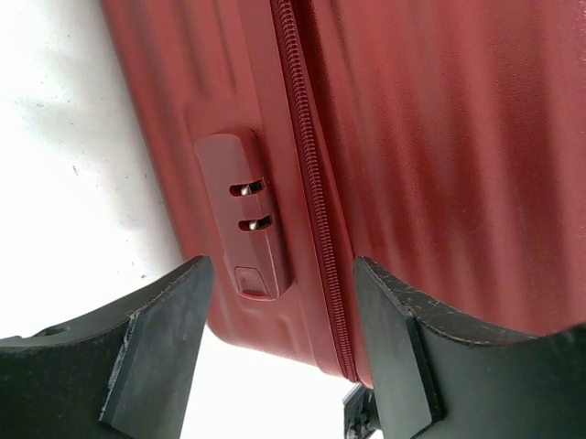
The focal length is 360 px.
<question>I'm trying to figure out how much farther back the surface at (329, 157) is than the surface at (153, 363). Any idea (centimetres)? Round it. Format: JSON</question>
<answer>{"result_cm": 7}</answer>
<question>Depth reading at the surface at (380, 165) (centimetres)? Round it. Format: JSON</question>
<answer>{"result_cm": 15}</answer>
<question>Check if the surface at (342, 288) is closer to camera than the surface at (497, 299). Format: JSON</question>
<answer>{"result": false}</answer>
<question>So how far away from us is the surface at (85, 325) in this picture (centimetres)? Round it. Format: JSON</question>
<answer>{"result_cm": 8}</answer>
<question>Find the depth of the surface at (411, 332). I need it in centimetres. Round it. Format: JSON</question>
<answer>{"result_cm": 8}</answer>
<question>Distance between the surface at (329, 157) and the surface at (342, 288) please
I need it in centimetres. Round it. Format: JSON</question>
<answer>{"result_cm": 6}</answer>
